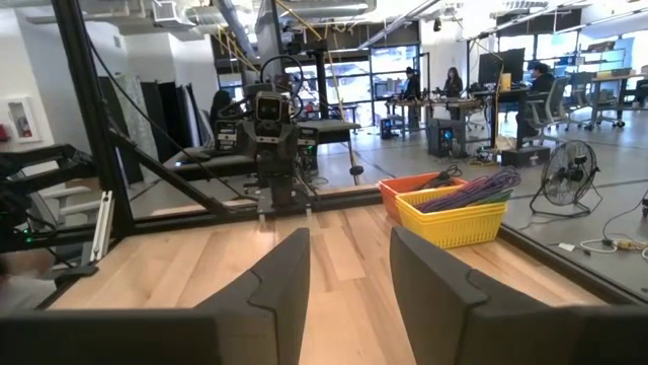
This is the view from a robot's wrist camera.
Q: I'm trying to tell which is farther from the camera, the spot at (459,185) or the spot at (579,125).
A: That would be the spot at (579,125).
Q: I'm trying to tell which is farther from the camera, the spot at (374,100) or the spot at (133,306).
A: That would be the spot at (374,100).
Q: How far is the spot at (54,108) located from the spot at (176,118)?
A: About 156 cm apart.
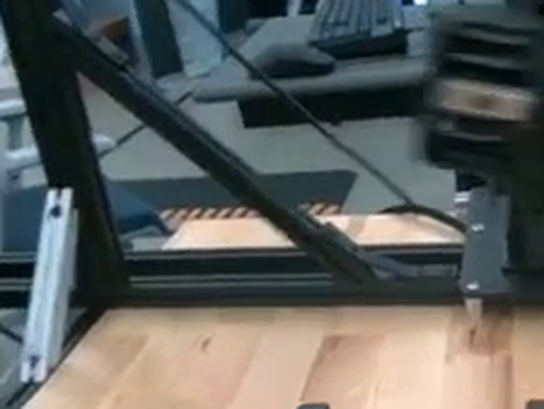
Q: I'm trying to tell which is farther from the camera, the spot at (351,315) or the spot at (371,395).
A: That would be the spot at (351,315).
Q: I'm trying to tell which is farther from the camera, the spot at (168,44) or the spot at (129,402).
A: That would be the spot at (168,44).
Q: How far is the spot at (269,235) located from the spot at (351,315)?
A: About 17 cm apart.
